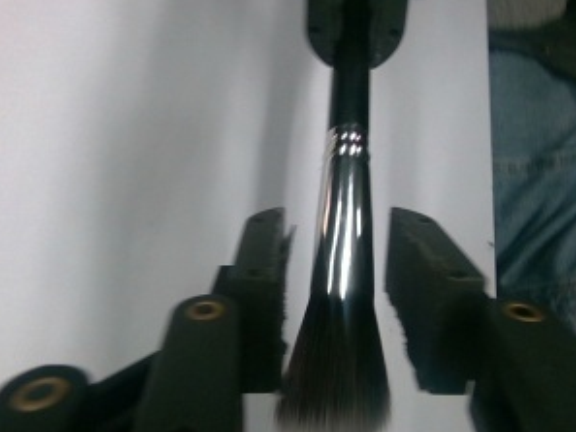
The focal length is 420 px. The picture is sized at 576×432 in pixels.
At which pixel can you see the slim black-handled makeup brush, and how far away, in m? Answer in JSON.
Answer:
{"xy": [346, 225], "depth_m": 0.089}

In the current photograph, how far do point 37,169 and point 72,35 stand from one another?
2.70 inches

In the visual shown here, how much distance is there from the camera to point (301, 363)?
0.088 meters

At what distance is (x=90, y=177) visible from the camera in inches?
7.59

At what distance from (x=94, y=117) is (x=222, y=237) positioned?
84 millimetres

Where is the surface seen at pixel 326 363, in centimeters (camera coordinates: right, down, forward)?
(0.8, 3.0, 8.6)

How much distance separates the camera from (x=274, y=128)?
0.194 metres

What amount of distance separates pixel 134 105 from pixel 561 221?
26.7 centimetres

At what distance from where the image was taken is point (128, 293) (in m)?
0.183

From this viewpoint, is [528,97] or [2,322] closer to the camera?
[2,322]

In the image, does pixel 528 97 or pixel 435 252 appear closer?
pixel 435 252

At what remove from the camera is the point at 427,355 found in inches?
3.02

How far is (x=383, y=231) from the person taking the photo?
7.26 inches

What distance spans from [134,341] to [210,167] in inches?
3.23

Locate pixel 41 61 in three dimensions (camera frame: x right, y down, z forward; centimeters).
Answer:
(-11.9, -7.5, 20.4)

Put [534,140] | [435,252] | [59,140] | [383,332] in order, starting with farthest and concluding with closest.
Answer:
[534,140]
[59,140]
[383,332]
[435,252]

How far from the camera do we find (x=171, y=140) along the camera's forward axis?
19.5 centimetres

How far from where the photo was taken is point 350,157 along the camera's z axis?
3.53 inches
